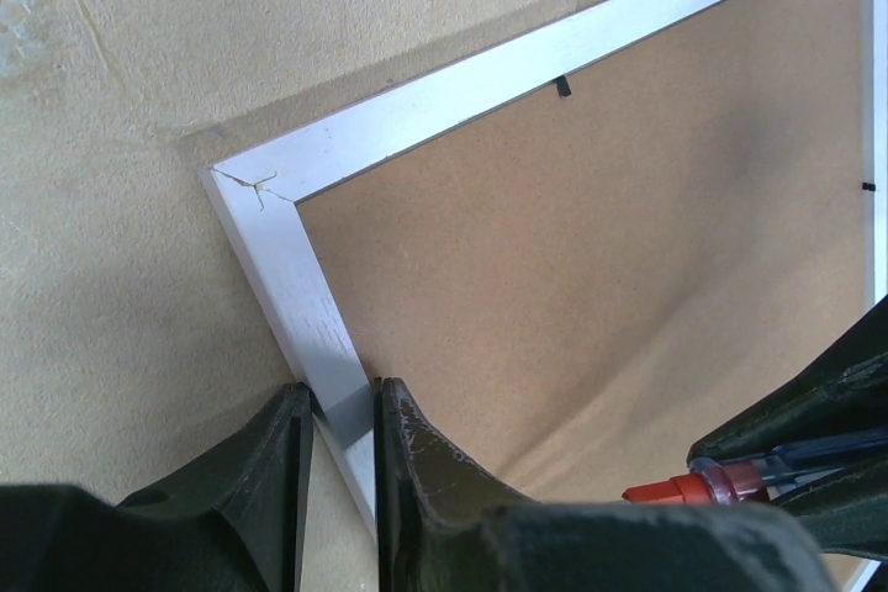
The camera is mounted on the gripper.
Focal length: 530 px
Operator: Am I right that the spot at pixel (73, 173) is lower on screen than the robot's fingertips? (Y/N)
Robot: N
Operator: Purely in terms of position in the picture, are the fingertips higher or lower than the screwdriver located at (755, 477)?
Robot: higher
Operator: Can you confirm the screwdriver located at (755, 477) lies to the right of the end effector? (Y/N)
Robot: Y
